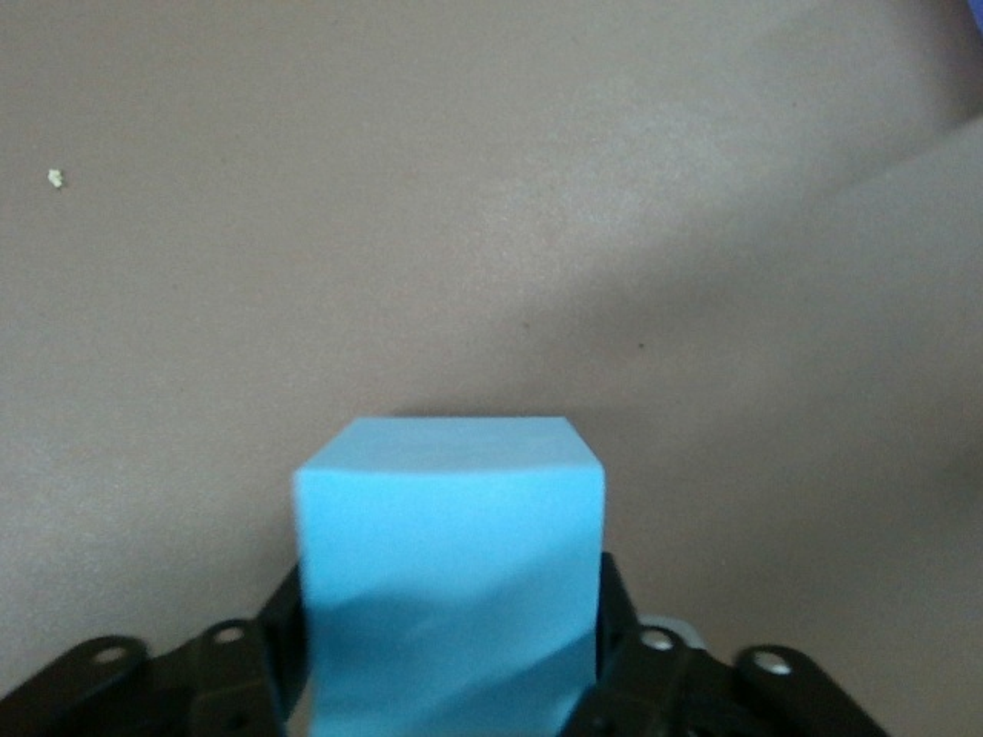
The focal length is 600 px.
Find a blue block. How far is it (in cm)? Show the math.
Pixel: (449, 530)
Edge pixels: (303, 577), (598, 577)
Apparent span = 598 - 303 = 295 px
Actual span ≈ 6.2 cm
Distance = focal length × actual span / apparent span = 600 × 6.2 / 295 = 12.6 cm
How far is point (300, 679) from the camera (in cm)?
12.9
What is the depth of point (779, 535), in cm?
20.0
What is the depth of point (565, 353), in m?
0.194
